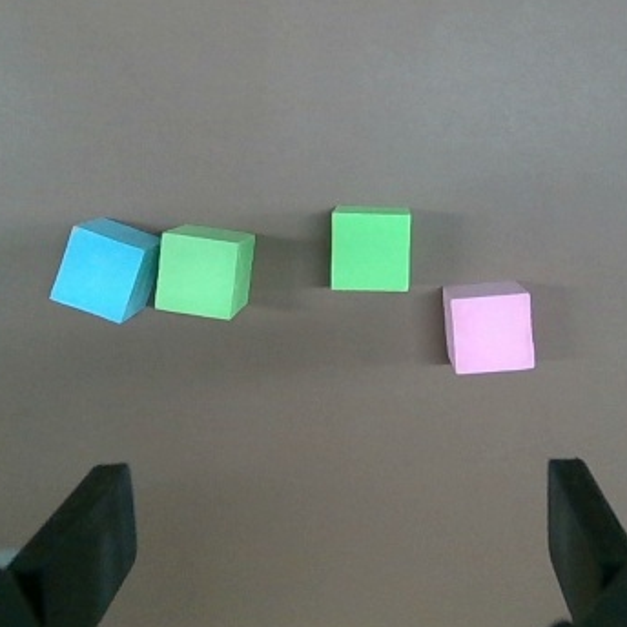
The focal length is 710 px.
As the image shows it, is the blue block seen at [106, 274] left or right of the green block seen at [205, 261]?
Left.

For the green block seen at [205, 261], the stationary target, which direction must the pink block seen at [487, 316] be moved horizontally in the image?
Left.

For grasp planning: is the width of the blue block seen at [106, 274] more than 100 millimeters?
No.

